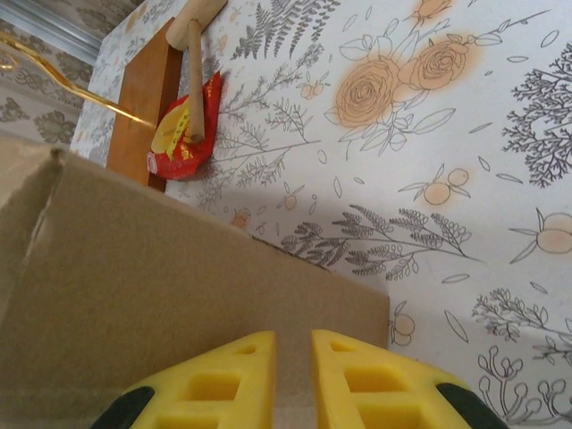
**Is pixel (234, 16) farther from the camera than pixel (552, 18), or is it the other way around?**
pixel (234, 16)

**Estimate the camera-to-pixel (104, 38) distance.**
about 0.692 metres

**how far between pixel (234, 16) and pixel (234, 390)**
about 0.345 metres

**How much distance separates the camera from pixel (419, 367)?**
about 0.069 metres

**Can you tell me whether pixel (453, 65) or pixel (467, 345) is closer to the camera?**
pixel (467, 345)

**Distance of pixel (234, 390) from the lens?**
about 0.072 metres

